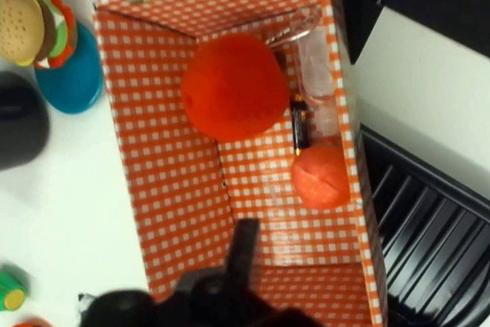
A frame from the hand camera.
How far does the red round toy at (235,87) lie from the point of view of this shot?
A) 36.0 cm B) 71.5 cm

A) 36.0 cm

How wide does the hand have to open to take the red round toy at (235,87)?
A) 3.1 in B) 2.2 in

A) 3.1 in

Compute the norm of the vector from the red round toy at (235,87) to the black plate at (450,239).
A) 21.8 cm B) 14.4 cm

A) 21.8 cm

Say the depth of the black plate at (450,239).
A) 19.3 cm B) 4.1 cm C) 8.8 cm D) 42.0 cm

D) 42.0 cm

